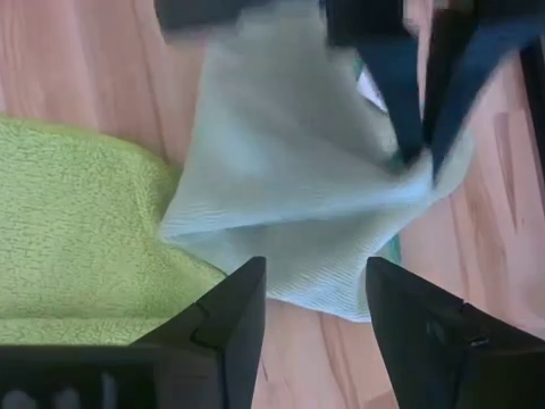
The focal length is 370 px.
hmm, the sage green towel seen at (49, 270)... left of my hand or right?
Left
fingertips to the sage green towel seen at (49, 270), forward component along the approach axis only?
About 8.1 centimeters
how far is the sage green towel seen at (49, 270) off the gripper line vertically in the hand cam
Down by 4.9 centimeters
